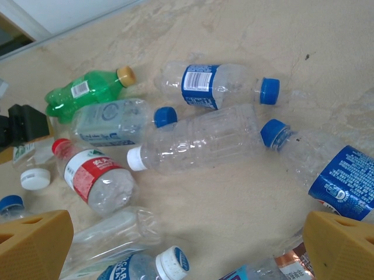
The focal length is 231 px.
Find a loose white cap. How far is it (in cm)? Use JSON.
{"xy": [35, 179], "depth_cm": 35.1}
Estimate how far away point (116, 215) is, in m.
0.248
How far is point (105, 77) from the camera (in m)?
0.365
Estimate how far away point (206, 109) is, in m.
0.320
